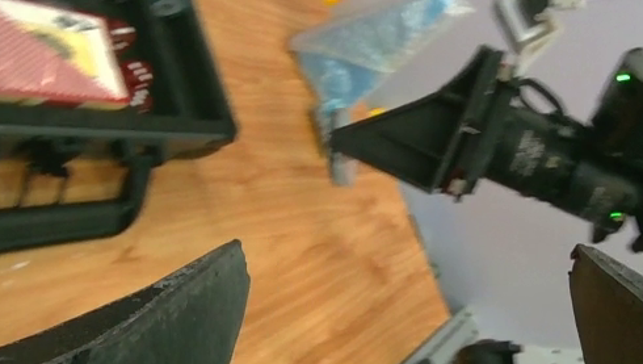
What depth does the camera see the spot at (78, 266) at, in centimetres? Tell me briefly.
41 centimeters.
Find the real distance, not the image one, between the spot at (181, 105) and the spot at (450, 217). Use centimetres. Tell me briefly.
About 56 centimeters, straight-line.
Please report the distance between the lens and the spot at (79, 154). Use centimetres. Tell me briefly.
Estimated at 38 centimeters.
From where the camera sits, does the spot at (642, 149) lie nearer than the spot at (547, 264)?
yes
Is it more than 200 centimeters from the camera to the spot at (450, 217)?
no
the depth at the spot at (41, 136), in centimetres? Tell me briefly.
Somewhere near 36 centimeters.
